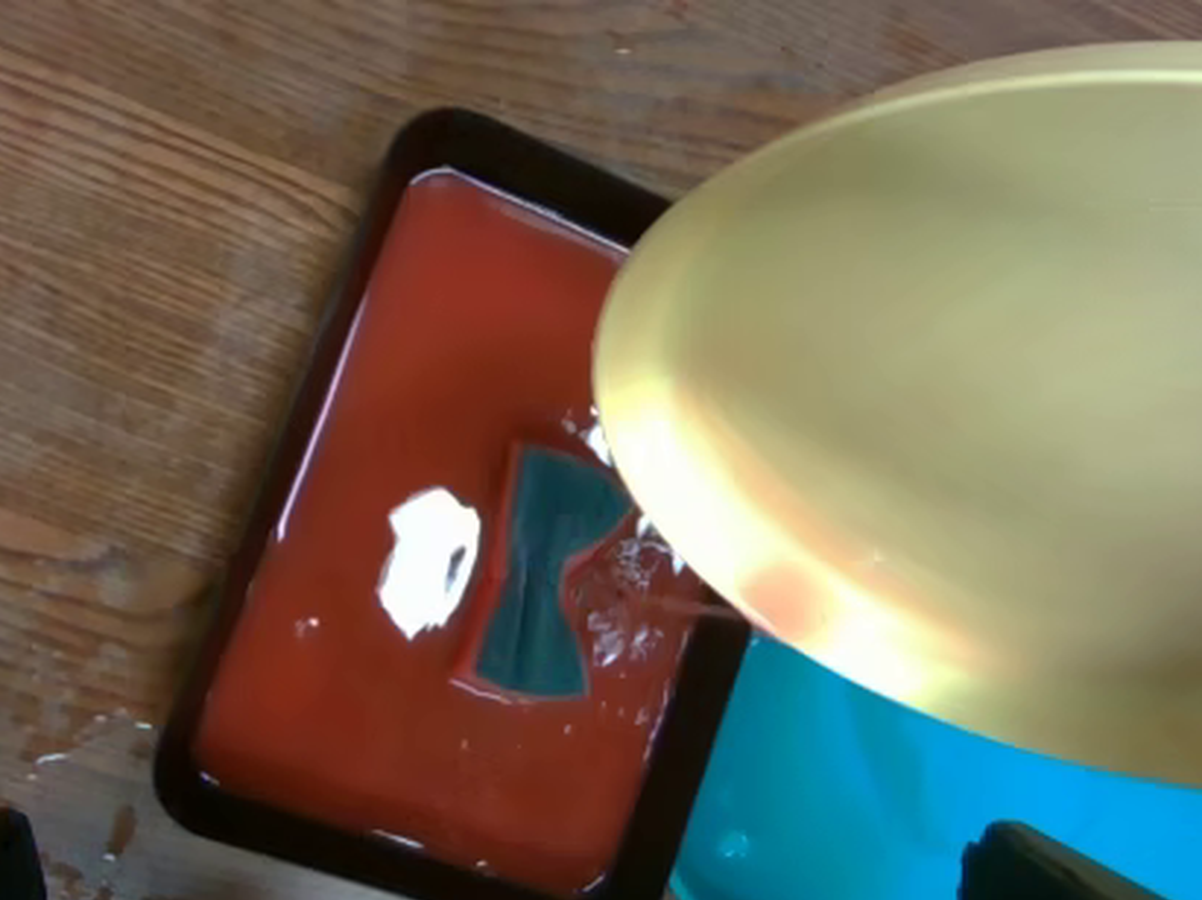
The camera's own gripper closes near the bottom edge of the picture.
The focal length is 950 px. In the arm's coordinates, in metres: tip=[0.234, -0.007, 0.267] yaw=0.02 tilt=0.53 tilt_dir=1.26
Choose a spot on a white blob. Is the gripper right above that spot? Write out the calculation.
White blob: pixel (434, 556)
Going straight down, the gripper lands at: (370, 645)
Gap right in the image ≈ 0.024 m
Gap up in the image ≈ 0.034 m
Image right, in the arm's axes = (cos(yaw), sin(yaw)) = (cos(0.02), sin(0.02)) = (1.000, 0.020)
Image up, in the arm's axes = (-sin(yaw), cos(yaw)) = (-0.020, 1.000)
Move = gap right · image right + gap up · image up = 0.024 · (1.000, 0.020) + 0.034 · (-0.020, 1.000) = (0.023, 0.034) m
Goal = tip + move = (0.234, -0.007) + (0.023, 0.034) = (0.257, 0.027) m
Length of the move = √(0.023² + 0.034²) = 0.041 m
Lined up (within 0.02 m)? 0.041 ≥ 0.02, so no
